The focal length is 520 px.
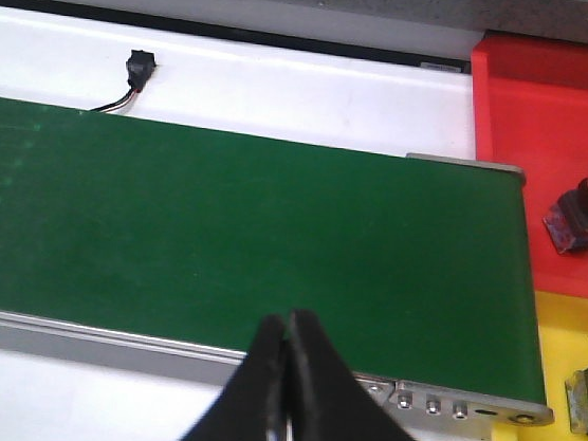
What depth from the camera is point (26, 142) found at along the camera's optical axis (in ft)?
1.107

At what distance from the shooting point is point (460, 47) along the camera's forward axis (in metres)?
0.481

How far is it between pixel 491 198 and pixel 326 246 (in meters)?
0.113

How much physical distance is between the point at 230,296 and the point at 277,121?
21.1cm

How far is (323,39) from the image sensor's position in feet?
1.646

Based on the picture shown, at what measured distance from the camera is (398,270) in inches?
11.92

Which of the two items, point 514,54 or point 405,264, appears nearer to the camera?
point 405,264

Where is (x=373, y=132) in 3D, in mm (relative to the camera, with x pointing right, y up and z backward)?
(69, 76, -452)

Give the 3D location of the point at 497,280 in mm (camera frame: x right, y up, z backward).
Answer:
(116, -34, -303)

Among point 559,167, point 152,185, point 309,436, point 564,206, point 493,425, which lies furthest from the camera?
point 559,167

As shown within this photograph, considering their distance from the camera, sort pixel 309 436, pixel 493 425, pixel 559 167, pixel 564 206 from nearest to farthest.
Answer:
pixel 309 436
pixel 493 425
pixel 564 206
pixel 559 167

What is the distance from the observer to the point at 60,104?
1.479 feet

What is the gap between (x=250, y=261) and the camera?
301mm

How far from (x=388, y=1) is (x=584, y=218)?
0.230 metres

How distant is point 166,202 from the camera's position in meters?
0.319

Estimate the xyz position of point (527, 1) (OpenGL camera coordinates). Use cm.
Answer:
(18.5, 17.4, -41.9)

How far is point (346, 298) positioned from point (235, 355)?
68 mm

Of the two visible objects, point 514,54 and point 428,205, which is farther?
point 514,54

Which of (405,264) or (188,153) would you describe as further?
(188,153)

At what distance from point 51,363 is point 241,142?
0.187 m

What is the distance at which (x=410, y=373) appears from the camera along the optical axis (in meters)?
0.272

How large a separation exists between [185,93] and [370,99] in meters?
0.167

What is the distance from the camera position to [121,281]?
290 mm
